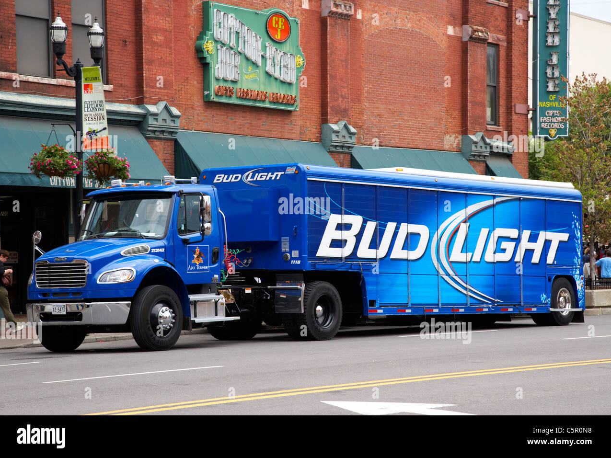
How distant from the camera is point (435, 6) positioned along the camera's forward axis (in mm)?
31085

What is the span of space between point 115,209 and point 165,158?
8.91 metres

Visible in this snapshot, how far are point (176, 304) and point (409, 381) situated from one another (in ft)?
17.7

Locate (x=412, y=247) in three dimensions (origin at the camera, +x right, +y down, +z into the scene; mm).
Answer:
(2206, 379, 17784)

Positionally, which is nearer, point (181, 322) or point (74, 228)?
point (181, 322)

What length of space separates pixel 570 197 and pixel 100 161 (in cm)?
1150

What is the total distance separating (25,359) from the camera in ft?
44.9

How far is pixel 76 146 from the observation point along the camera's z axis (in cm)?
1795

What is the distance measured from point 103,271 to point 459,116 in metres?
21.1

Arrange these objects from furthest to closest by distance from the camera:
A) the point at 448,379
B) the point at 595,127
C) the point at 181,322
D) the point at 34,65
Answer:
the point at 595,127 → the point at 34,65 → the point at 181,322 → the point at 448,379

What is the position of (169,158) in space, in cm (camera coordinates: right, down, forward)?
(-372, -192, 2365)

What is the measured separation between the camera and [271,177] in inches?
635

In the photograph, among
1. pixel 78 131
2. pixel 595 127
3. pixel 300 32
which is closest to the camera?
pixel 78 131

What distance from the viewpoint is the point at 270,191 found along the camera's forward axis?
16.0m

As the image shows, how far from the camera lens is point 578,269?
71.6 feet

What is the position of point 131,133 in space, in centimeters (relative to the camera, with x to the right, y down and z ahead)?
(-461, -253, 2287)

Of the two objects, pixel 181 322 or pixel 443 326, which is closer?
pixel 181 322

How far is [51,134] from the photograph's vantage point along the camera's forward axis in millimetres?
20679

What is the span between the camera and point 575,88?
1295 inches

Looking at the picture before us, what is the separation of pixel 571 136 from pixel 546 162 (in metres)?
11.7

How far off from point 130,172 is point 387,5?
12467 millimetres

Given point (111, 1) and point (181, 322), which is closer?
point (181, 322)

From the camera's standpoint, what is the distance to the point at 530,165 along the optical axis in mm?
51050
